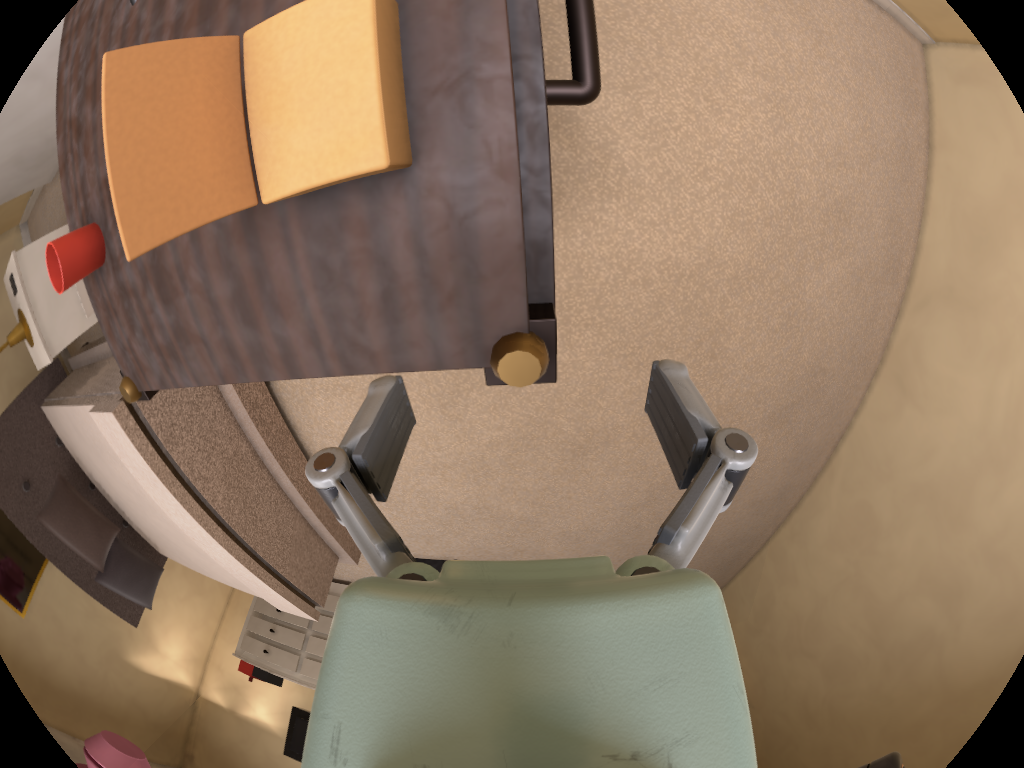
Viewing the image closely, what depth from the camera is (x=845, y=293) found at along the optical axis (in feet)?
3.20

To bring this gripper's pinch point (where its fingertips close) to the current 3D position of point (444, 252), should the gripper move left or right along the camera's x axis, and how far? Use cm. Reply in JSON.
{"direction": "left", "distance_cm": 5.7}

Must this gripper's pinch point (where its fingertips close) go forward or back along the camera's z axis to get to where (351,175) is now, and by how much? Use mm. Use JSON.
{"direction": "forward", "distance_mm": 32}

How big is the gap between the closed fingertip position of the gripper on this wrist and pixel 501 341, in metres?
0.15

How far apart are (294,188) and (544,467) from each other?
1.50 meters

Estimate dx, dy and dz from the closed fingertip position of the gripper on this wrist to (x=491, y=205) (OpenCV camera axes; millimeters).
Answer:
(-21, -130, 89)

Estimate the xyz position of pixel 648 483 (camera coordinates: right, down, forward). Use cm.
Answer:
(69.2, 50.5, 163.1)

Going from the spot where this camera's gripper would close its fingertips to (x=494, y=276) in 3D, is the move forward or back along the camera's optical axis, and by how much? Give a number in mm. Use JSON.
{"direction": "forward", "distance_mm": 121}

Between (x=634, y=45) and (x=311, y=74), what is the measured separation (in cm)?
101.0

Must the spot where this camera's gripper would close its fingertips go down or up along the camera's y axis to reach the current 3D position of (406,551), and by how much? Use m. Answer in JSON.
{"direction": "down", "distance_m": 0.040}

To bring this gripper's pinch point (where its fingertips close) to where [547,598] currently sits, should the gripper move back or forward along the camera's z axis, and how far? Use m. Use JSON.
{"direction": "back", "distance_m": 0.088}

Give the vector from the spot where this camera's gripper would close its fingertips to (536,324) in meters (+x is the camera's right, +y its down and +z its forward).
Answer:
(0.014, -0.052, 0.150)

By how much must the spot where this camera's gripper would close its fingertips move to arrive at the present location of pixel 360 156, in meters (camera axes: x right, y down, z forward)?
(-0.095, -0.136, 0.025)

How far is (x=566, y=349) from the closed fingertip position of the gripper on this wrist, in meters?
1.08

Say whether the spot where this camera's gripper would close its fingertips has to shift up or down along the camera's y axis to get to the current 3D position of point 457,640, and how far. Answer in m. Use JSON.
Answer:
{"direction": "down", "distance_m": 0.036}

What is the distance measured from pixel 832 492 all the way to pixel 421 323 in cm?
260.2

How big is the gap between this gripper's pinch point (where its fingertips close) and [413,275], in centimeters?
17.1

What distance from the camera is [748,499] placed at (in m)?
1.77

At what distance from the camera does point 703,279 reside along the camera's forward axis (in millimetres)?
1019

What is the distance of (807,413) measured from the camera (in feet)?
4.46
